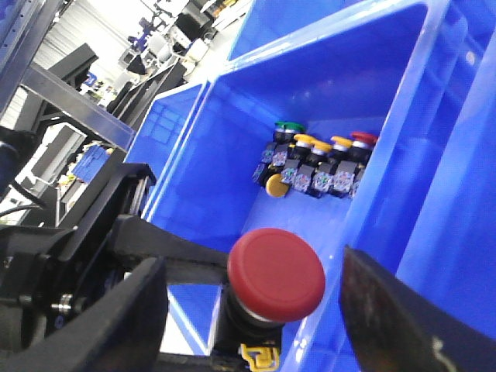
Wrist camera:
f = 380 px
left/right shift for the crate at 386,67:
Right by 6 in.
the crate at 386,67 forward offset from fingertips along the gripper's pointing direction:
12 in.
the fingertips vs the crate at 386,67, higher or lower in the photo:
Lower.
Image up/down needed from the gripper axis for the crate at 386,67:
Up.
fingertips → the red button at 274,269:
1 in.
